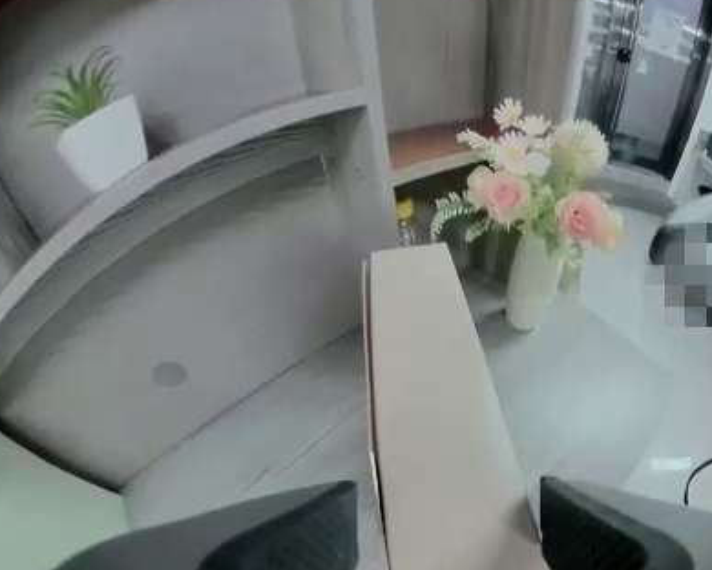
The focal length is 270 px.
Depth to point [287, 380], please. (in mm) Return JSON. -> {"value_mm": 438}
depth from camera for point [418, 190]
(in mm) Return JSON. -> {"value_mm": 401}
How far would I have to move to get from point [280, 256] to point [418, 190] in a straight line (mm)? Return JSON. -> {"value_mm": 212}
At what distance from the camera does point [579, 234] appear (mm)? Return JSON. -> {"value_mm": 189}
